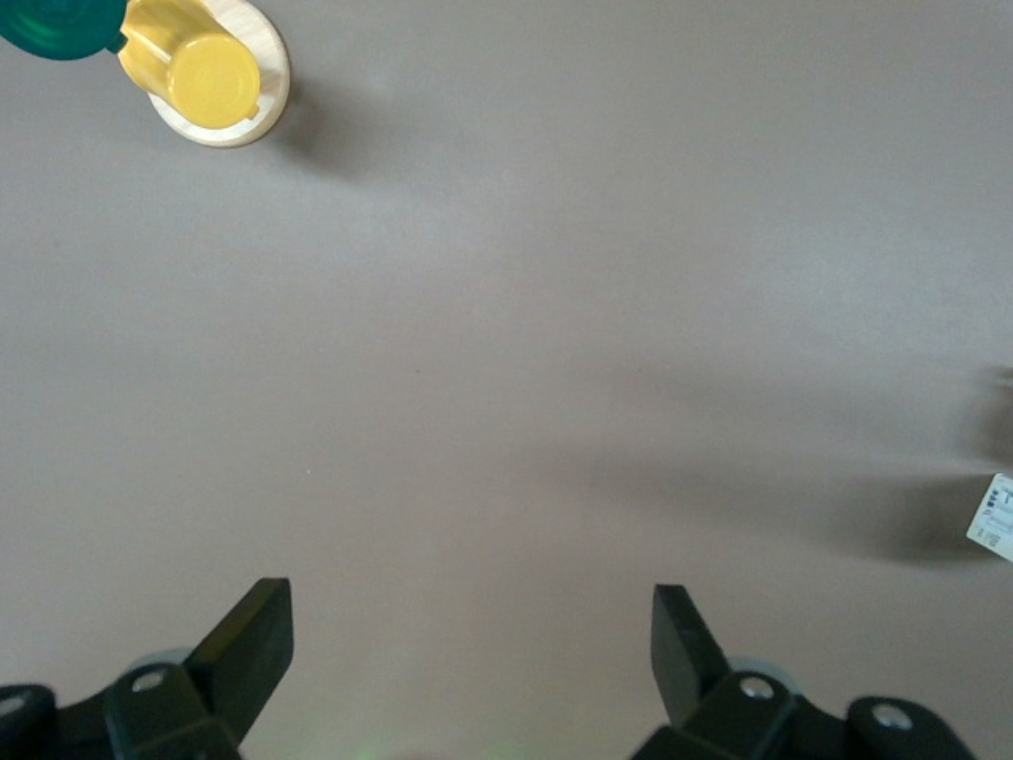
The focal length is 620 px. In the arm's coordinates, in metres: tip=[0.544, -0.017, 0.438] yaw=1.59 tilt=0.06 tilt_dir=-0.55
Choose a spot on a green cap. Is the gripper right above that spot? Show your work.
Green cap: pixel (60, 30)
Spot straight below the gripper: (516, 386)
Offset right in the picture ≈ -0.228 m
Offset up in the picture ≈ 0.228 m
Picture right, in the arm's axes = (cos(yaw), sin(yaw)) = (cos(1.59), sin(1.59)) = (-0.019, 1.000)
Picture up, in the arm's axes = (-sin(yaw), cos(yaw)) = (-1.000, -0.019)
Move = offset right × picture right + offset up × picture up = -0.228 × (-0.019, 1.000) + 0.228 × (-1.000, -0.019) = (-0.224, -0.232) m
Goal = tip + move = (0.544, -0.017) + (-0.224, -0.232) = (0.320, -0.249) m
Length of the move = √((-0.224)² + (-0.232)²) = 0.322 m
Lined up (within 0.02 m)? 0.322 ≥ 0.02, so no
